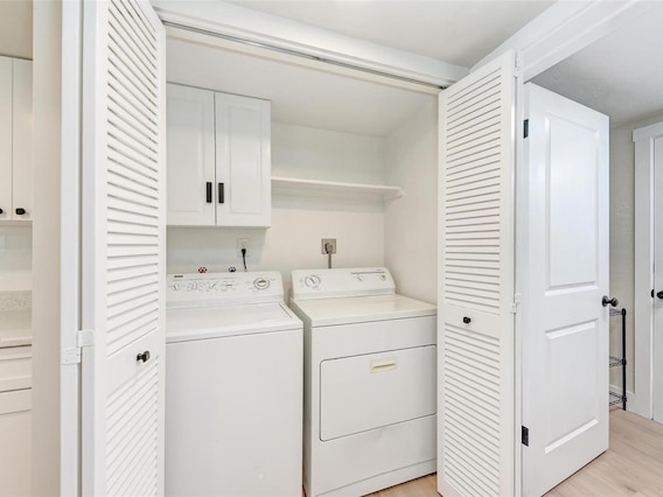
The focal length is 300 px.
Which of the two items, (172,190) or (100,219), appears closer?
(100,219)

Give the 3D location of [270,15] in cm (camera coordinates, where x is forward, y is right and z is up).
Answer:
(131, -26, 102)

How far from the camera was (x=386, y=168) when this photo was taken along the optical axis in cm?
249

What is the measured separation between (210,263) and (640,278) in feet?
10.3

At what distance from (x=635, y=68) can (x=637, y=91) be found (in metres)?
0.33

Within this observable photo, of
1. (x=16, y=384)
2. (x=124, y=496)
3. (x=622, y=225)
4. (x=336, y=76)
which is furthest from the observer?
(x=622, y=225)

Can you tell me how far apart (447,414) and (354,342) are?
63cm

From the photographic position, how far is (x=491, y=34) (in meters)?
1.38

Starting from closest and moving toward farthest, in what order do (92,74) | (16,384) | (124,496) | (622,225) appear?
(92,74)
(124,496)
(16,384)
(622,225)

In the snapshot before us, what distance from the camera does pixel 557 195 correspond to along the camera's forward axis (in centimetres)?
148

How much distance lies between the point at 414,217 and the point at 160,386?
1698mm

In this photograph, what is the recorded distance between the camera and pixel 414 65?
1.53 m

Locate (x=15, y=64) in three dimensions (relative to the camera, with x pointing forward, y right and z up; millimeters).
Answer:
(1474, -1487, 870)

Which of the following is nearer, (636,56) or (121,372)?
(121,372)

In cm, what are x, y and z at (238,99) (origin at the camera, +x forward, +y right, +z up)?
(185, -57, 92)

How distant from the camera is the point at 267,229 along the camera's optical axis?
7.31ft

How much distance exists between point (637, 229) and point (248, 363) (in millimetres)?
2856

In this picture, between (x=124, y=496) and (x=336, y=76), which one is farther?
(x=336, y=76)

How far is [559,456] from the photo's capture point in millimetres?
1499

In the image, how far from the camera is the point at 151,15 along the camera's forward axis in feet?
3.59

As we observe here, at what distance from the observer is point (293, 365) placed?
145cm

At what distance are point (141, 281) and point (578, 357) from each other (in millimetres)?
2136

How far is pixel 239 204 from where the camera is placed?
73.7 inches
